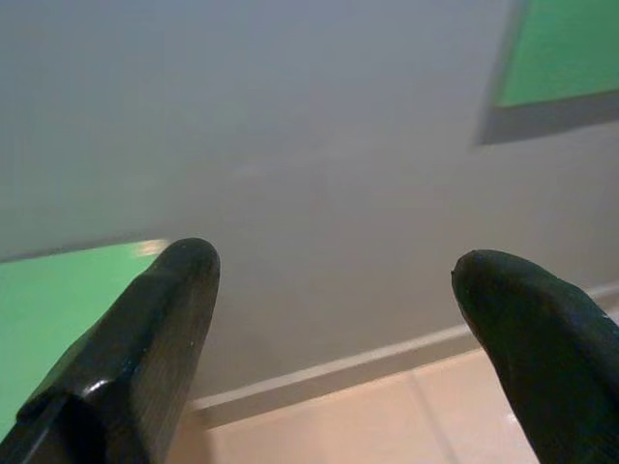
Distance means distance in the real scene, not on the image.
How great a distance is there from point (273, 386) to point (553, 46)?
2.388ft

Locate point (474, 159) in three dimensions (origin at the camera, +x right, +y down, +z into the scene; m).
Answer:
(0.226, -0.101, 0.551)

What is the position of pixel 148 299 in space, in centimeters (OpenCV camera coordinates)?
(-2.8, 1.2, 6.8)

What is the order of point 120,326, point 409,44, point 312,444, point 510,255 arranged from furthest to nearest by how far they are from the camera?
point 312,444, point 409,44, point 510,255, point 120,326

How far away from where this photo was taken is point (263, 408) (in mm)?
833

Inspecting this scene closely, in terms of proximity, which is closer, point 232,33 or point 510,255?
point 510,255

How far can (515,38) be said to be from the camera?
1.455 ft

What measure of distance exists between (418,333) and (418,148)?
0.477m

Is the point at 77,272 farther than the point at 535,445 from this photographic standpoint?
Yes

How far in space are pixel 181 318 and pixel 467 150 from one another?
1.758ft

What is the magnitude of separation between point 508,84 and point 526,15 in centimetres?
7.7

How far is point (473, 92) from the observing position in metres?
0.478

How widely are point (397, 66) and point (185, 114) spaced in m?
0.234

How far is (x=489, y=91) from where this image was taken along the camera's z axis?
0.483 m

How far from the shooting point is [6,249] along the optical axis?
430 millimetres

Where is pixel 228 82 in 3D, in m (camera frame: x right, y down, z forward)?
(-0.083, -0.147, 0.389)

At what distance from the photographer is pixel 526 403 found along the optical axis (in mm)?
75

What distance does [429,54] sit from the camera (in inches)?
17.01

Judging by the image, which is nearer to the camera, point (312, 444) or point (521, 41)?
point (521, 41)

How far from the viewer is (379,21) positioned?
15.56 inches

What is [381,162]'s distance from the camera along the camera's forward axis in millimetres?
513

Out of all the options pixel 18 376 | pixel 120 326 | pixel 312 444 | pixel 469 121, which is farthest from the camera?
pixel 312 444

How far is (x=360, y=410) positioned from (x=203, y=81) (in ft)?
2.397
